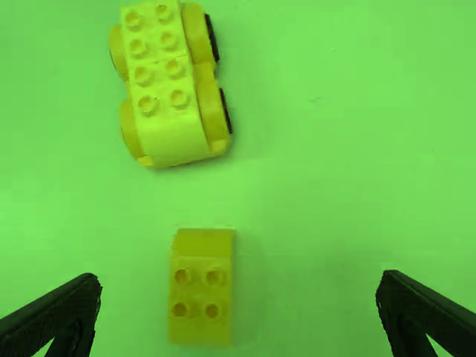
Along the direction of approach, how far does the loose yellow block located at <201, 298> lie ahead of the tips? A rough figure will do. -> 0.03 meters
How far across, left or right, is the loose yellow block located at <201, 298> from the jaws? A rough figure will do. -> Left by 0.02 meters
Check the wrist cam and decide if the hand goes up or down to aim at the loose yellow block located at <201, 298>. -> Down
